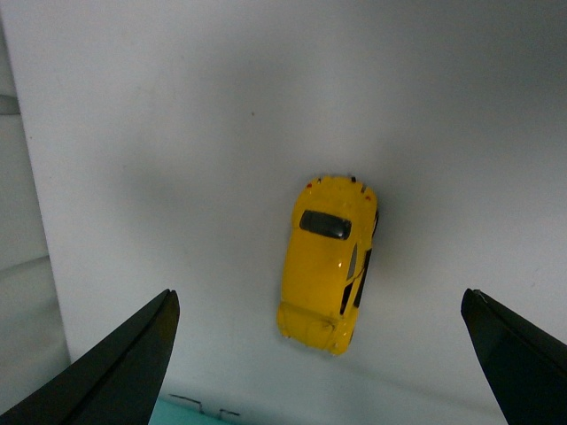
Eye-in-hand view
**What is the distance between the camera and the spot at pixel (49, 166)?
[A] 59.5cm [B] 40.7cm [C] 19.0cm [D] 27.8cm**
[D] 27.8cm

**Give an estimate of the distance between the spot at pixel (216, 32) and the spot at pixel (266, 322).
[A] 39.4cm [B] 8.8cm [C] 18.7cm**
[C] 18.7cm

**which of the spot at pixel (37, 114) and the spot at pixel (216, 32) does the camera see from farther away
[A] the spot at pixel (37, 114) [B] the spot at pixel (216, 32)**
[A] the spot at pixel (37, 114)

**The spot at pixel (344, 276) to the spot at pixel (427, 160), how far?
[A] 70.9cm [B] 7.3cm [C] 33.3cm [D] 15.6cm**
[B] 7.3cm

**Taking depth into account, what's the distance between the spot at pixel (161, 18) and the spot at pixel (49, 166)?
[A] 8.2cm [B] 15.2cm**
[B] 15.2cm

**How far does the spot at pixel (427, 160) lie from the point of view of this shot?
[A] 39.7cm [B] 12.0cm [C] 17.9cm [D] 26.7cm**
[C] 17.9cm

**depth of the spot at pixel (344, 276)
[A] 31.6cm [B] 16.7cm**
[B] 16.7cm

